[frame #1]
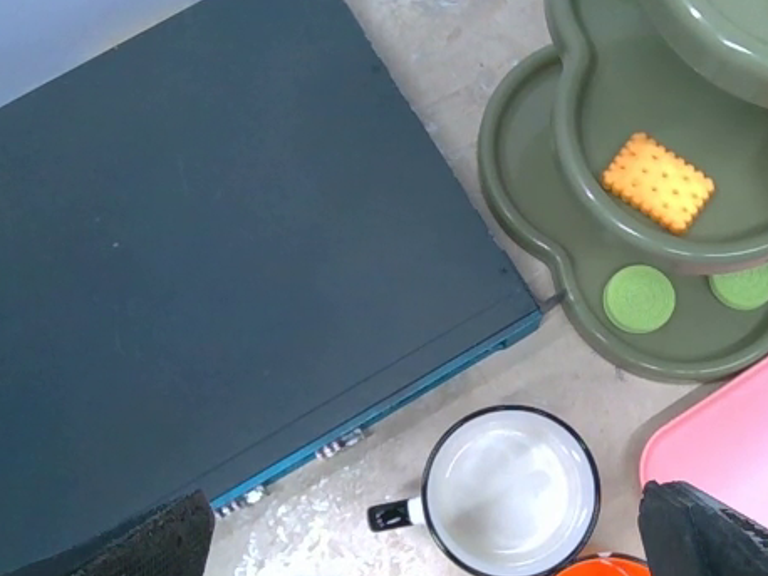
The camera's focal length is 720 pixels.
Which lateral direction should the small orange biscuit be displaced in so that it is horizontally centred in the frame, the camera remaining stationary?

Left.

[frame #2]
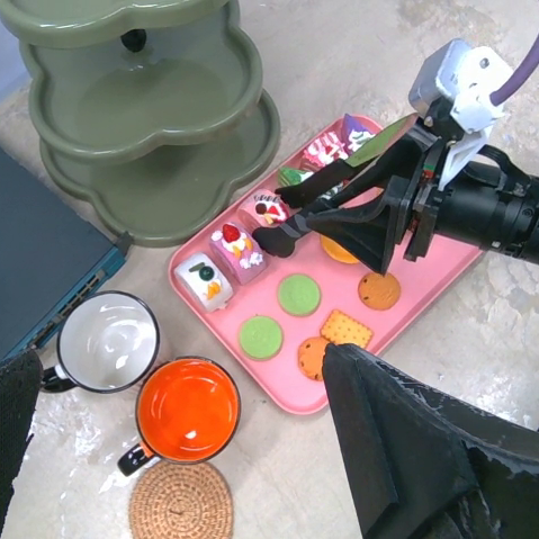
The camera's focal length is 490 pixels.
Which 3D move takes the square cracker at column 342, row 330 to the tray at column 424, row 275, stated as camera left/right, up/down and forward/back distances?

Right: 9.3 centimetres, up: 5.6 centimetres, forward: 2.0 centimetres.

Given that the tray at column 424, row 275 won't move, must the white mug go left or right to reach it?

Right.

